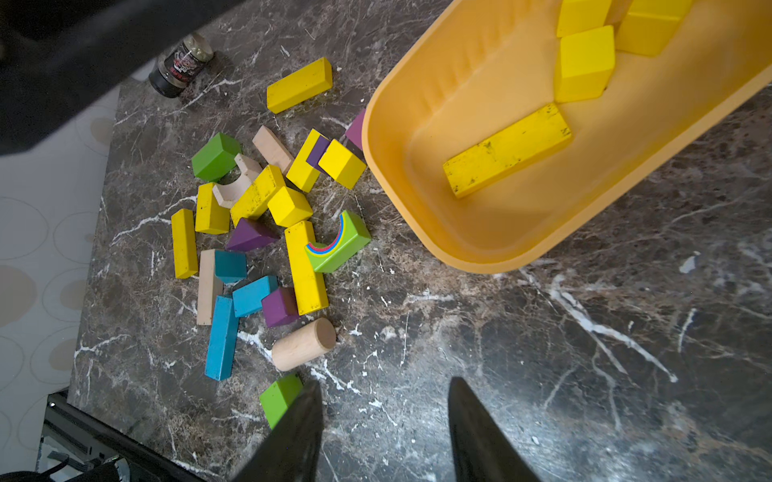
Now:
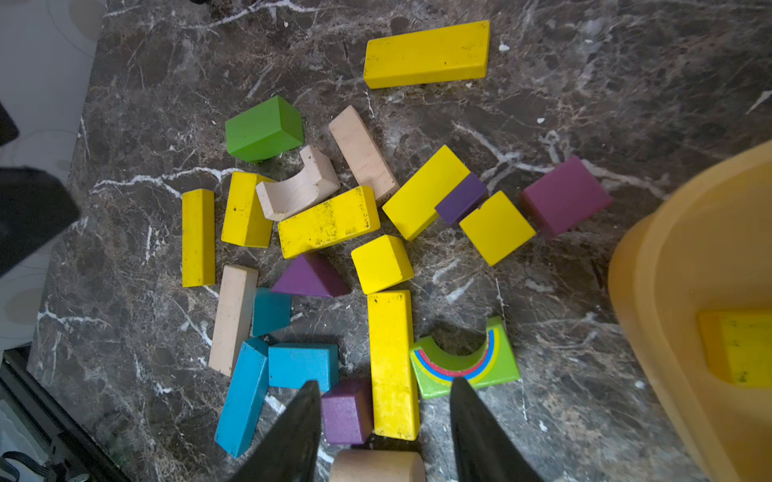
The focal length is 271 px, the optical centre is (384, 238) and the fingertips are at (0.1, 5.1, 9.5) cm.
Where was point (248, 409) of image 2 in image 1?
[224, 340]
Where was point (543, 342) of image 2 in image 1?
[383, 221]
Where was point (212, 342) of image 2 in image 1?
[198, 310]
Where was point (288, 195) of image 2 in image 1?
[234, 190]
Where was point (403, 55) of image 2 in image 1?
[285, 88]
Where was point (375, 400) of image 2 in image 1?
[296, 293]
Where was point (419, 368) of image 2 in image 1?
[311, 254]
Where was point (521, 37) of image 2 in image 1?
[346, 61]
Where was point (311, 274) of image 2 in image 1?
[252, 230]
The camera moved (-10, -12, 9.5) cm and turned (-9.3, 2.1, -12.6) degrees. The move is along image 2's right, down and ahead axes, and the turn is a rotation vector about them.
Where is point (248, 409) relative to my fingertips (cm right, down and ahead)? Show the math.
Match in image 1: (224, 340)
Lens distortion: small
Without the rotation = (224, 340) rotated by (9.3, -2.1, 12.6) degrees = (203, 257)
Parallax in y = 257 - 409 = -152 px
Pixels from centre = 257 - 238 = 19 px
Depth = (focal length * move down - pixels from centre * move ahead) / parallax = (271 * (-12) - 19 * 9.5) / (-152) = (-3252 - 180.5) / (-152) = -3432.5 / (-152) = 22.6 cm
Right of the camera: about -11.3 cm
Down from the camera: about 13.4 cm
Offset = (right, down, depth) - fingertips = (-11.3, 13.4, 22.6) - (0.1, 5.1, 9.5) = (-11.4, 8.3, 13.1) cm
Between the fingers? no
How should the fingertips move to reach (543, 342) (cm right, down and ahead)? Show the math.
Match in image 1: (383, 221)
Lens distortion: small
Without the rotation = (383, 221) rotated by (9.3, -2.1, 12.6) degrees = (382, 175)
Parallax in y = 175 - 342 = -167 px
Pixels from centre = 175 - 238 = -63 px
Depth = (focal length * move down - pixels from centre * move ahead) / parallax = (271 * (-12) - (-63) * 9.5) / (-167) = (-3252 - (-598.5)) / (-167) = -2653.5 / (-167) = 15.9 cm
Right of the camera: about 9.3 cm
Down from the camera: about 5.7 cm
Offset = (right, down, depth) - fingertips = (9.3, 5.7, 15.9) - (0.1, 5.1, 9.5) = (9.2, 0.6, 6.4) cm
Between the fingers? no
